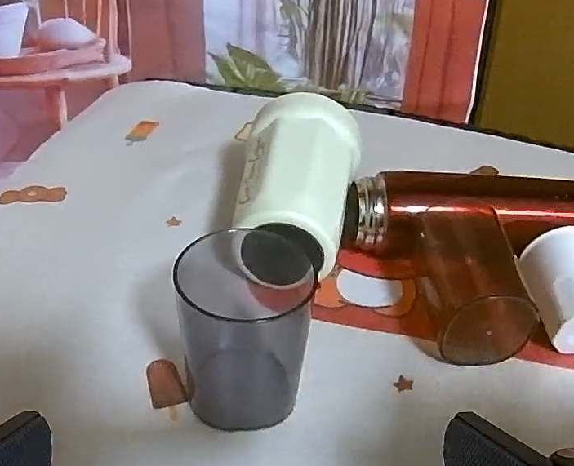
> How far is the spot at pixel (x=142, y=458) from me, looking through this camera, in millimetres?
302
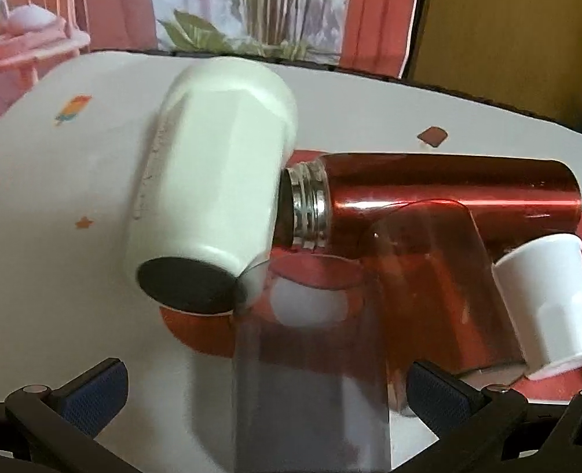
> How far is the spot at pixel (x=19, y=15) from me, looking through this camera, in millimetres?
514
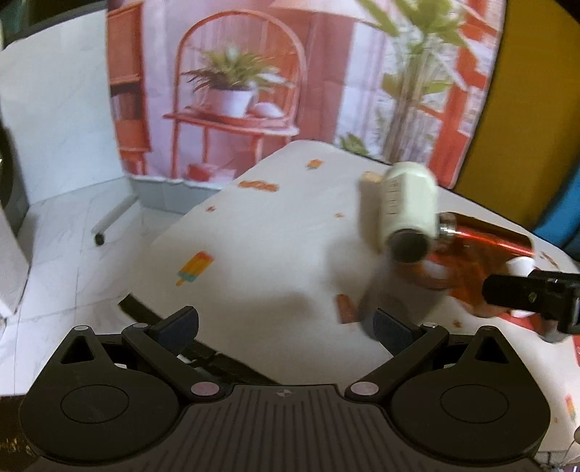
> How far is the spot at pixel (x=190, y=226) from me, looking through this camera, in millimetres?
328
